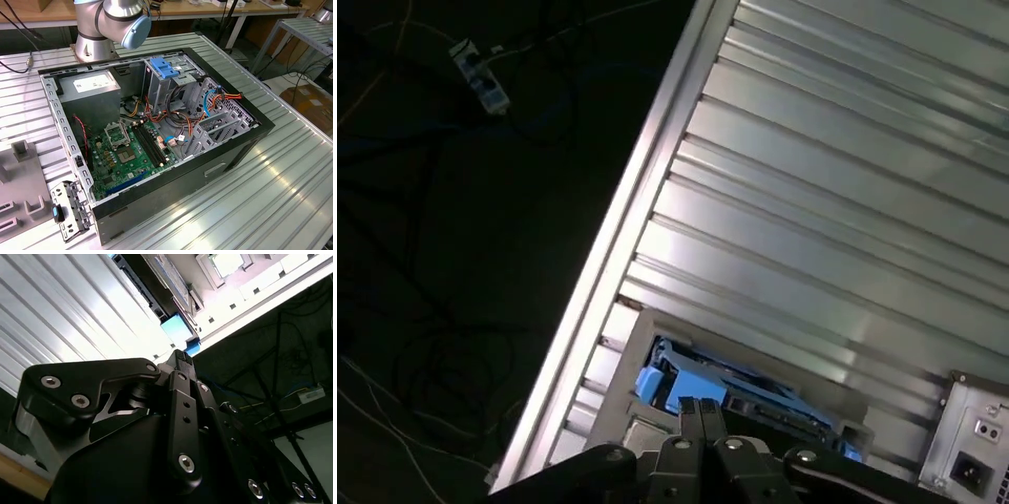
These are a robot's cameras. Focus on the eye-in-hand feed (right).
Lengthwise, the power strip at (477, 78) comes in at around 23 cm.
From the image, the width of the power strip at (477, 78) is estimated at 8 cm.
